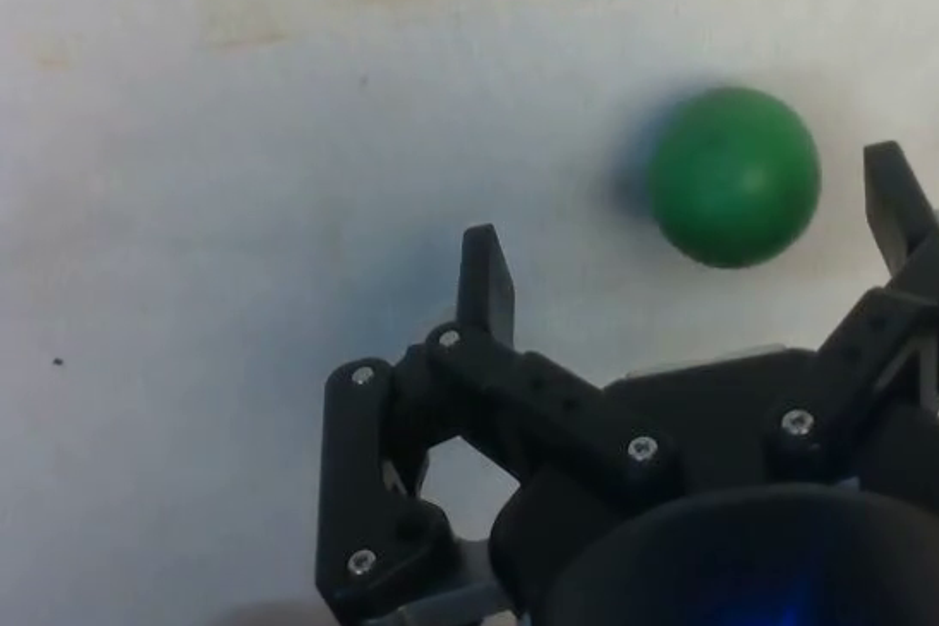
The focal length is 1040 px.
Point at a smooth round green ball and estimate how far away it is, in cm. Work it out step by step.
Location: (733, 168)
Endpoints: (695, 259), (775, 100)
Size in the image = sqrt((775 - 695)^2 + (259 - 100)^2) = 178 px
Actual size ≈ 4.1 cm
Depth = focal length * actual size / size in the image = 1040 * 4.1 / 178 = 24.0 cm
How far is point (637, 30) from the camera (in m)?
0.250
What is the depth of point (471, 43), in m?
0.250
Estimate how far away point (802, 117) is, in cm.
26.6
